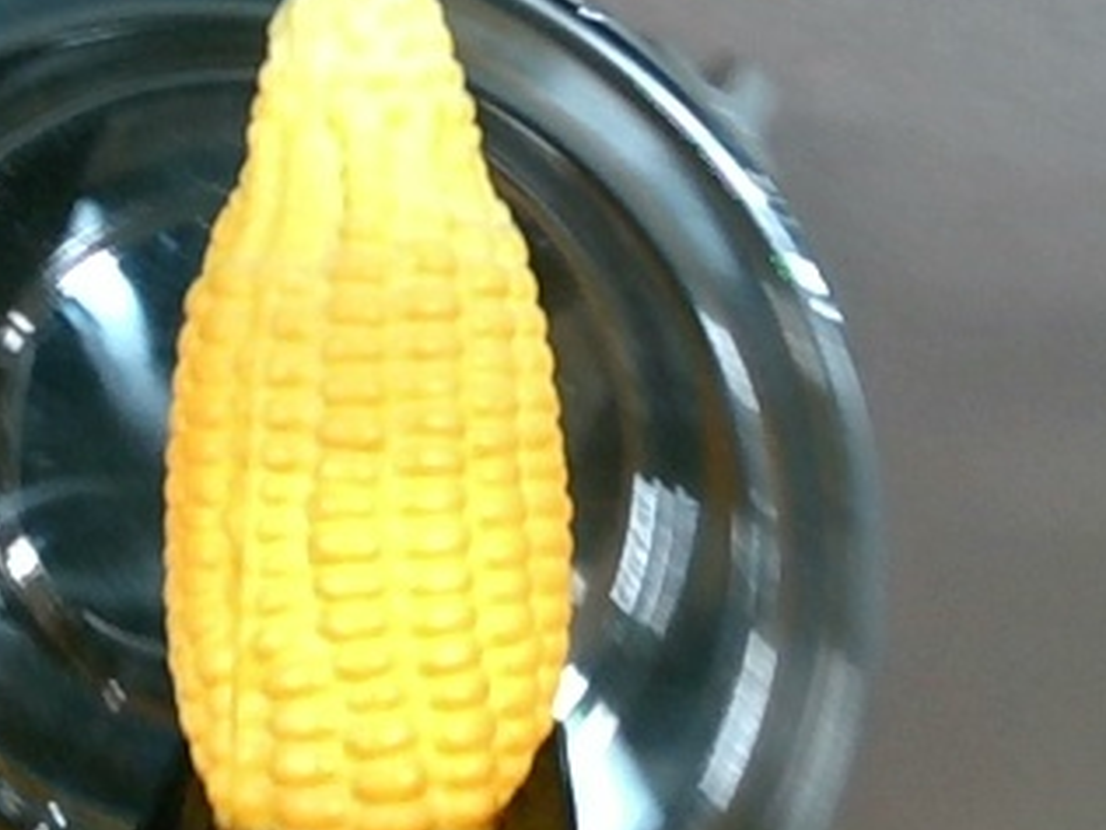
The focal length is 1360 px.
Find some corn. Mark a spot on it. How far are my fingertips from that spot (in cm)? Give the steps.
Where the fingertips would meet: pixel (374, 782), depth ≈ 16.4 cm
Corn: pixel (365, 443), depth ≈ 12.7 cm
Ahead = object depth - fingertip depth = 12.7 - 16.4 = -3.7 cm
Right of the fingertips ≈ 0.2 cm
Down from the fingertips ≈ -4.5 cm
Straight-line distance = sqrt(ahead^2 + right^2 + down^2) = sqrt((-3.7)^2 + 0.2^2 + (-4.5)^2) = 5.8 cm
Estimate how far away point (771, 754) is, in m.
0.231
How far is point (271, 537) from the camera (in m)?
0.127
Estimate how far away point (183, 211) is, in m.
0.279
